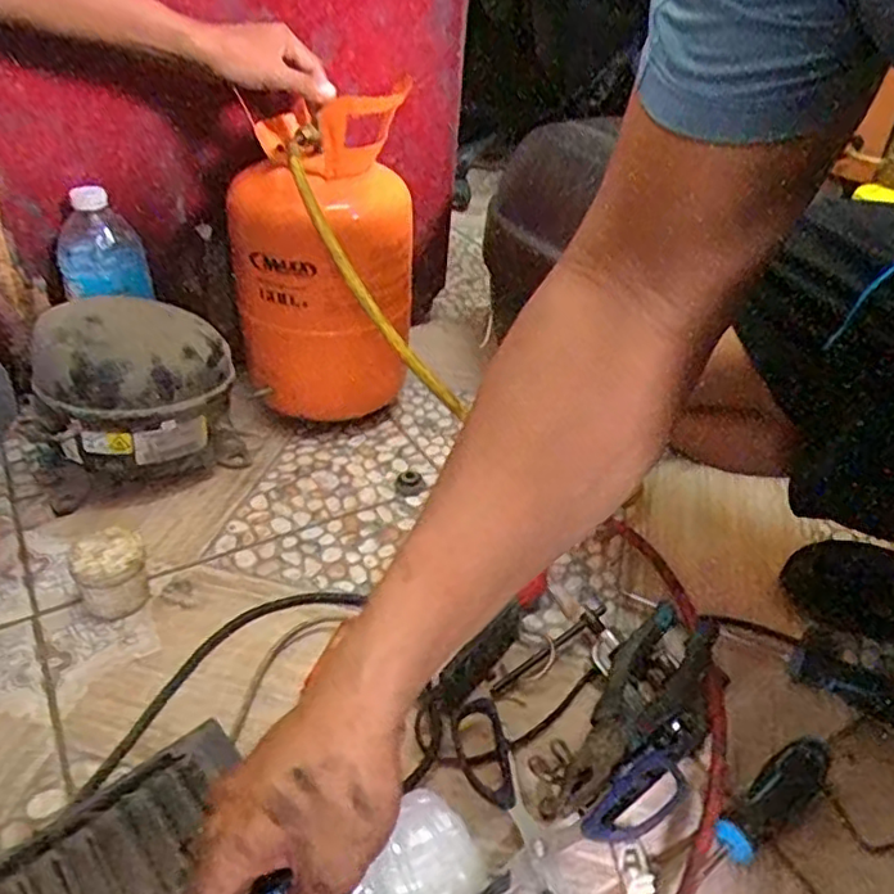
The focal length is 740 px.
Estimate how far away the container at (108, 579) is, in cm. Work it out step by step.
Edge pixels: (108, 527), (108, 621)
Real span ~ 7.9 cm
Span in pixels = 621 - 527 = 94 px
Distance from the camera = focal length * real span / span in pixels = 740 * 7.9 / 94 = 62.2 cm
